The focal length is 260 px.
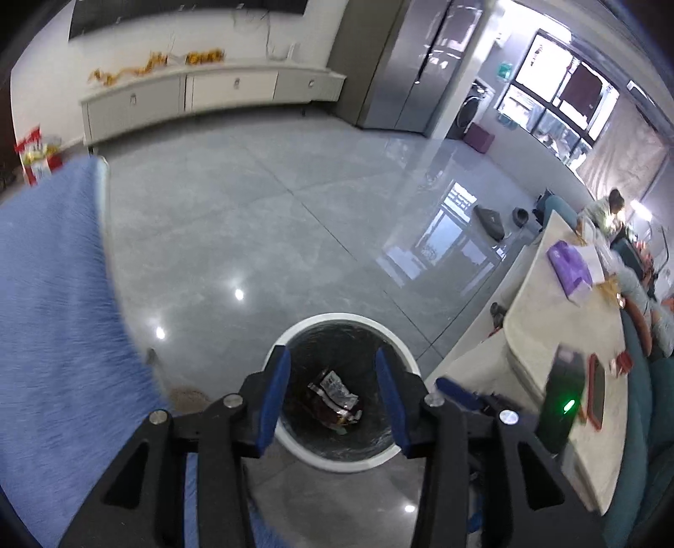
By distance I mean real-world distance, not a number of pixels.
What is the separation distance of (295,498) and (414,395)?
0.54 metres

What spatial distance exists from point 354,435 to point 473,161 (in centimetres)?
286.8

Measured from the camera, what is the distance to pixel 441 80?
1.59 m

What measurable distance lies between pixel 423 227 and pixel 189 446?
1.19 m

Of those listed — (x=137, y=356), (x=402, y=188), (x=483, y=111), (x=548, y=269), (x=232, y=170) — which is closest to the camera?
(x=137, y=356)

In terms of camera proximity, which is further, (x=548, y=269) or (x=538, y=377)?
(x=548, y=269)

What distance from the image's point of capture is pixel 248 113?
4.780 feet

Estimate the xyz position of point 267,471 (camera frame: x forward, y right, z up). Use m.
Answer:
(0.429, -0.139, -0.394)

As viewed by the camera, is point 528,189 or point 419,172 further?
point 528,189

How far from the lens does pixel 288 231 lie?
860mm

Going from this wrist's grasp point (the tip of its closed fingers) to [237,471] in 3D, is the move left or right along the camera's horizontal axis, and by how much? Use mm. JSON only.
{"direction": "left", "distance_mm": 24}

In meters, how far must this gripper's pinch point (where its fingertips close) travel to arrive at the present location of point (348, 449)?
0.29

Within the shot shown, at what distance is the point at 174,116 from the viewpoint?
40.61 inches

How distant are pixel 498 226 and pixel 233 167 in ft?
4.77

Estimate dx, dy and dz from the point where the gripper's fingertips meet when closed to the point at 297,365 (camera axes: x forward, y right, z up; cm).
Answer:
(31.1, -6.4, -11.0)

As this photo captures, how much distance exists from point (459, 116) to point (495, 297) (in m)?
2.63

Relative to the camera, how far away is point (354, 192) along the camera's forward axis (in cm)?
112.3

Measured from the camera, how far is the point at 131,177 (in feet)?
2.73

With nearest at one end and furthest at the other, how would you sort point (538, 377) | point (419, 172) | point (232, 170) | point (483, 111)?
1. point (538, 377)
2. point (232, 170)
3. point (419, 172)
4. point (483, 111)

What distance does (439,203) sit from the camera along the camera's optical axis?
131.8 centimetres

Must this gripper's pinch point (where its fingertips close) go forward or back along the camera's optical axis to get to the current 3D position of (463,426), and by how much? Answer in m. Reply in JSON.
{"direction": "back", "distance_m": 0.069}

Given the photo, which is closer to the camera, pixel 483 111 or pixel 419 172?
pixel 419 172

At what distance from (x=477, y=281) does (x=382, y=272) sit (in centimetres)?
48.8

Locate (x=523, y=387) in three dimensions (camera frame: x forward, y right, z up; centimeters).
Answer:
(28.0, 27.8, -15.1)

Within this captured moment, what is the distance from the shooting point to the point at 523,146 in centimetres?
238.1

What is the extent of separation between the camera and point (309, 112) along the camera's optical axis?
5.605 ft

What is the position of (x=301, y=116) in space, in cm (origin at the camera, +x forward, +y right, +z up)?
(160.2, -23.4, 122.6)
